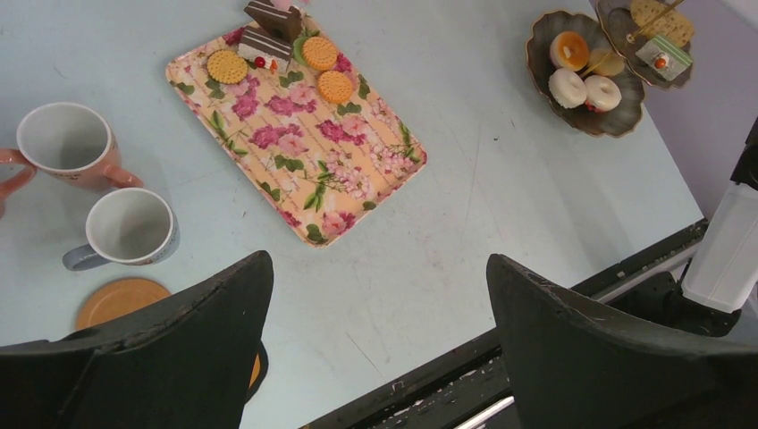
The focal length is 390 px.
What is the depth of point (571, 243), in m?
0.592
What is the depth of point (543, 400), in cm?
9.5
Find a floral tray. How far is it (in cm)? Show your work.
Position in the image: (327, 155)
Opposite edges: (227, 34), (374, 207)
Apparent size = √((374 - 227)² + (207 - 34)²) = 227 px
Real size ≈ 29.5 cm
Depth = focal length × real size / apparent size = 390 × 29.5 / 227 = 50.7 cm
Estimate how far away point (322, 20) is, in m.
0.562
